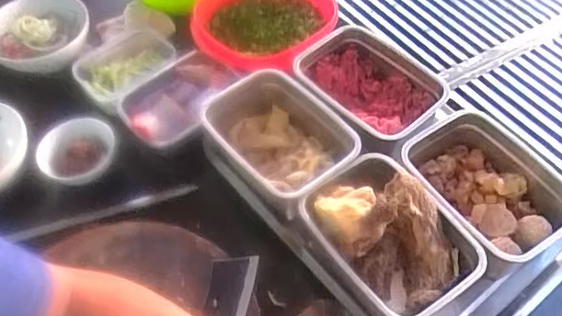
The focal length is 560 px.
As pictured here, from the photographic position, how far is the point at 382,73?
850mm

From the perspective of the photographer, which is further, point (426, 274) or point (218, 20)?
point (218, 20)

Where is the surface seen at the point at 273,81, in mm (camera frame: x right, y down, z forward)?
(-11, -113, 826)

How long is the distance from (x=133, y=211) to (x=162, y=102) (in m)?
0.177

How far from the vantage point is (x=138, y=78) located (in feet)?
2.977

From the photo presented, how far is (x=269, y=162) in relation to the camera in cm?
83.0

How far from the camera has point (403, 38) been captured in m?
2.005

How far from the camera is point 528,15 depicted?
2.090 metres

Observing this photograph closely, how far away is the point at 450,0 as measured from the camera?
209.8 centimetres

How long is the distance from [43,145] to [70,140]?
4.2 centimetres

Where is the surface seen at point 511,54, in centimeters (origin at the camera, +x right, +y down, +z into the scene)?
(80.3, -36.0, 193.5)

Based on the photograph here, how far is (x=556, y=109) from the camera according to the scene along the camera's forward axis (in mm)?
1824

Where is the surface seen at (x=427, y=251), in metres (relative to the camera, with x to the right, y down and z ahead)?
(0.175, 0.112, 0.668)

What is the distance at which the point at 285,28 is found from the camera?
3.159ft

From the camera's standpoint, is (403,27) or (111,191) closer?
(111,191)

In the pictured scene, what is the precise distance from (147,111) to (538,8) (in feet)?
5.978

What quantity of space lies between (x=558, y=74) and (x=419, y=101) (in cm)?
137.7

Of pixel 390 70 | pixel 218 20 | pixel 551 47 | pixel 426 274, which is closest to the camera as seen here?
pixel 426 274

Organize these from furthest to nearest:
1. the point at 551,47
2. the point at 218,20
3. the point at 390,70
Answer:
the point at 551,47
the point at 218,20
the point at 390,70

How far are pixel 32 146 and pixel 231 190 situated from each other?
0.984ft

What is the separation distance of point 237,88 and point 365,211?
0.307 meters

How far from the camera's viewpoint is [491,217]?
0.704m
